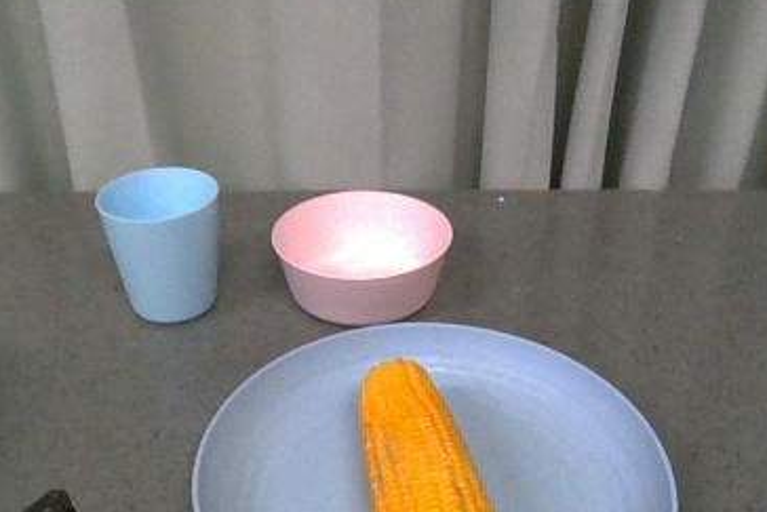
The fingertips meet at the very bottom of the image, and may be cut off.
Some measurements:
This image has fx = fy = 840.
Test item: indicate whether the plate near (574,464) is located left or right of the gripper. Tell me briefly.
Looks like right.
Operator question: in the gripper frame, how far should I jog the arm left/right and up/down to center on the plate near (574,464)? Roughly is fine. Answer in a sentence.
Go 10 cm right and 20 cm down.
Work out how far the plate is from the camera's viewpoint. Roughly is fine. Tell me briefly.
About 42 cm.
